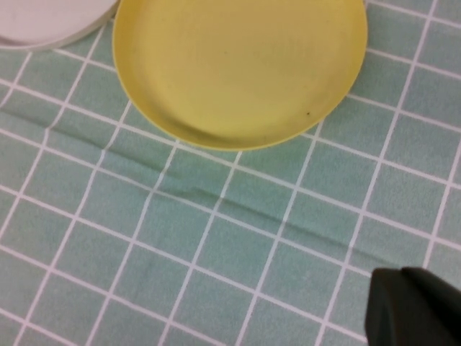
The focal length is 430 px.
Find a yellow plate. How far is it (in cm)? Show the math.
Position in the image: (241, 65)
Endpoints: (118, 75), (357, 75)
Apparent size = 357 − 118 = 239 px
Physical size ≈ 17.9 cm
Depth = focal length × physical size / apparent size = 430 × 17.9 / 239 = 32.2 cm
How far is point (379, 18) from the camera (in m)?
0.347
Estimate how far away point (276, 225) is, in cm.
31.8
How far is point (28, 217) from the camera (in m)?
0.338
